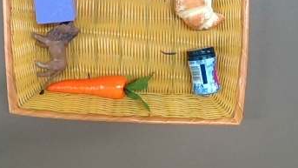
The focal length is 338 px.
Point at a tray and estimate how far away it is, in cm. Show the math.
Position in the image: (239, 27)
Edges: (4, 28), (248, 37)
Size in the image = sqrt((248 - 4)^2 + (37 - 28)^2) = 244 px
Actual size ≈ 39.4 cm
Depth = focal length * actual size / size in the image = 338 * 39.4 / 244 = 54.6 cm
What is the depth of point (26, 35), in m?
0.575
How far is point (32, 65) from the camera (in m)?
0.591
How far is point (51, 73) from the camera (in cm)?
59.5
